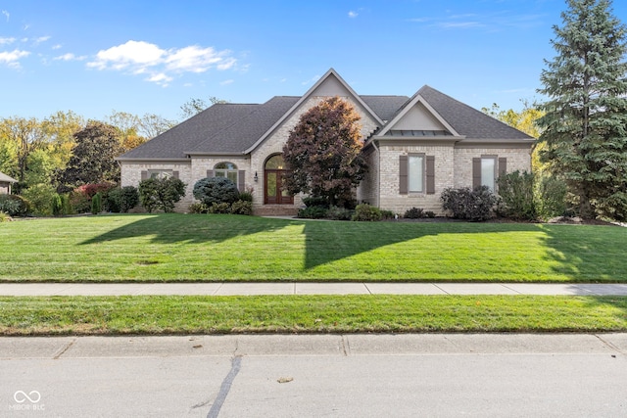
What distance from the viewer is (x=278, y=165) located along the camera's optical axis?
2244 centimetres

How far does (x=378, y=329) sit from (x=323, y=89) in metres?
18.8

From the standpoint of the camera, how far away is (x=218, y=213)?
1908cm

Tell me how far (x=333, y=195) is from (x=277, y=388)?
1527 cm

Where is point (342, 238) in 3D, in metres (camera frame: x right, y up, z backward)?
(0.88, -0.89, -11.42)

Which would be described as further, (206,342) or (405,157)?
(405,157)

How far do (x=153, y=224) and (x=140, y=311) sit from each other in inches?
345

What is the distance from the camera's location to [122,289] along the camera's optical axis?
7.21m

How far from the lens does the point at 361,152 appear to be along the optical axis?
61.5 feet

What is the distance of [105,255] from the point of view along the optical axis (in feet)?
32.0

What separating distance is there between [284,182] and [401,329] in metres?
14.1

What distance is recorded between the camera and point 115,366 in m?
4.04

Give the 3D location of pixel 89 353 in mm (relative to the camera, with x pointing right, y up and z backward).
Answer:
(-2577, -1669, -4336)

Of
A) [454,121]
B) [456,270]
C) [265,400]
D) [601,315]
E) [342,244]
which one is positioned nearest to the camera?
[265,400]

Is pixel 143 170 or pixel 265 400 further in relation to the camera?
pixel 143 170

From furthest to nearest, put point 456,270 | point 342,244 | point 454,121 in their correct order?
point 454,121 > point 342,244 > point 456,270

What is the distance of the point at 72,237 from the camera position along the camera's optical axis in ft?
38.1

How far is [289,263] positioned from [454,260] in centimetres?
411

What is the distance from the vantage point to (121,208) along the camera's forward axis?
22.7 m

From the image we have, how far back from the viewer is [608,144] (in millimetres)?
19062

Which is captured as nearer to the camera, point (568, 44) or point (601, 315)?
point (601, 315)

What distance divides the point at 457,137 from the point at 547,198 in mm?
4721

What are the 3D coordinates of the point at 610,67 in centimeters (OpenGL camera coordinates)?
(1572, 751, -1991)
